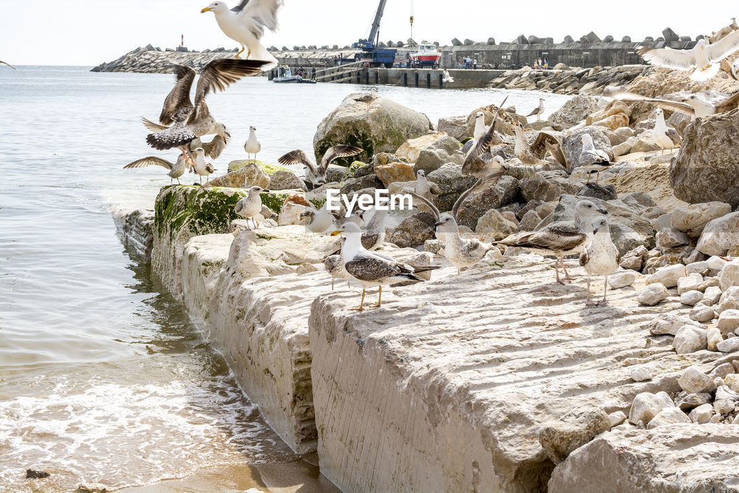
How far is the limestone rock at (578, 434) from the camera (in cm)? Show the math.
Edge pixels: (544, 451), (604, 410)
Physical size ≈ 29.7 cm
Apparent size = √((604 - 544)² + (451 - 410)²) = 73 px
Focal length ≈ 760 px
Depth = focal length · physical size / apparent size = 760 · 29.7 / 73 = 309.2 cm
